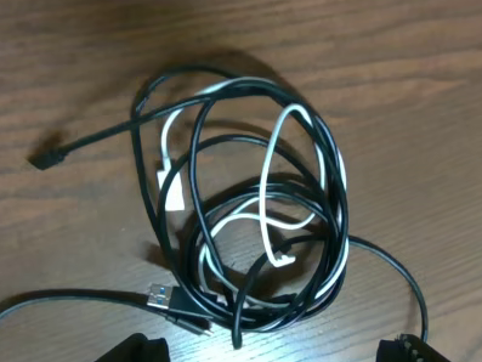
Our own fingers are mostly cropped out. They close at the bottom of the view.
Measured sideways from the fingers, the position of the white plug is 6.3 centimeters to the left.
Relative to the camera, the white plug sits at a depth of 25.5 centimeters.
